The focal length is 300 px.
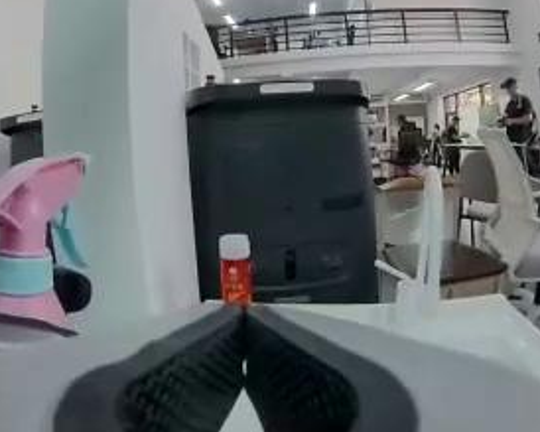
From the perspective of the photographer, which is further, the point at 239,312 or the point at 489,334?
the point at 489,334

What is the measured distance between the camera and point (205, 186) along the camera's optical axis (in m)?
0.761

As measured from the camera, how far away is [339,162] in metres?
0.791

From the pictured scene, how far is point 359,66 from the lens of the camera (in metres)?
5.024

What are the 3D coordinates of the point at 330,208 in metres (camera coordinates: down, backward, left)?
(-0.019, -0.808, -0.163)

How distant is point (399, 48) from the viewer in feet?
15.987

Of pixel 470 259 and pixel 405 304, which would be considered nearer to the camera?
pixel 405 304

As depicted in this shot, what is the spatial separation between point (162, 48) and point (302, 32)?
5886 millimetres

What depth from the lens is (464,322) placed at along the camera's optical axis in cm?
57.5

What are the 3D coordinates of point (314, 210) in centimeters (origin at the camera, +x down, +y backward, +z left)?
(-1.4, -80.0, -11.9)

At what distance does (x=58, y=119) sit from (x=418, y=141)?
619.4 cm

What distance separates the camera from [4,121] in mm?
753

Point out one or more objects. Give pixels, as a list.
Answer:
- spray bottle (28, 235)

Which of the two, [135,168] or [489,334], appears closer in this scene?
[135,168]

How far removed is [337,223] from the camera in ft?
2.696

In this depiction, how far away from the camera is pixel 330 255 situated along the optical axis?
0.836 m

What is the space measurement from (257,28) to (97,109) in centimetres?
610.3

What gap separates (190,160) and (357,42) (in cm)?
587.5
